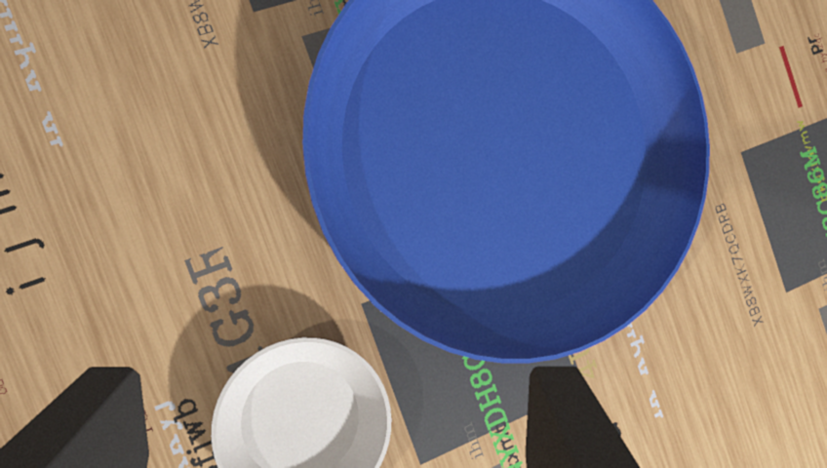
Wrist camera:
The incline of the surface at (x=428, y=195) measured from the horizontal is 0 degrees.
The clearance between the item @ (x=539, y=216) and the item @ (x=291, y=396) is 1.8 cm.
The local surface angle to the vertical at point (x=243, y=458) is 40 degrees.
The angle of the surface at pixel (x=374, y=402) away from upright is 37 degrees.
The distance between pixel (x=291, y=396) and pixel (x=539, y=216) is 12.3 cm.
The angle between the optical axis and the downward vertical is 15 degrees.
